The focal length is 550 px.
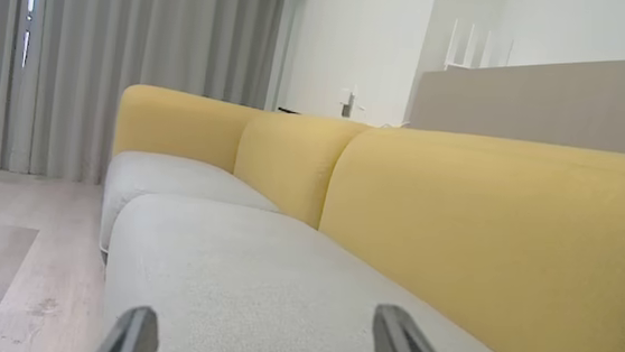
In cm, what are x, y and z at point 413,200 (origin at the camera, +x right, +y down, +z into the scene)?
(22.4, 5.7, 126.0)

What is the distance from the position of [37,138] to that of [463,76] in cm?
263.5

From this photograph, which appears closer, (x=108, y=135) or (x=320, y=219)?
(x=320, y=219)

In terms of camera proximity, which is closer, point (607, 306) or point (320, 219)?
point (607, 306)

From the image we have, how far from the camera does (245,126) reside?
2.803 m

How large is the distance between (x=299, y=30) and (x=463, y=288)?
2.595 metres

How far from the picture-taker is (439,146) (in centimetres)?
127.8

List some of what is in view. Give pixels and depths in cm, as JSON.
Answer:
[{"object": "yellow backrest", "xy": [551, 268], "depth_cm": 84.5}]

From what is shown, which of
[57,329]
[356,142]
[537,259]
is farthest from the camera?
[356,142]

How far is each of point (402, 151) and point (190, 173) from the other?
40.14 inches

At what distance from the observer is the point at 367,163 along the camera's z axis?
152.0 centimetres

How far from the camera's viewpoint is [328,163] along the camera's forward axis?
69.20 inches

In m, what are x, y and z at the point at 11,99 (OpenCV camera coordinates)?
(-1.798, -0.467, 3.242)

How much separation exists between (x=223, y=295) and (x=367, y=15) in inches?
77.03

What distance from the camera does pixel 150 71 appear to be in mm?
3502

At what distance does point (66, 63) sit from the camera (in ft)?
10.940

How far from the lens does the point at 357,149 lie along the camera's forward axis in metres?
1.626

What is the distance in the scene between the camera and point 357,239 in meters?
1.458
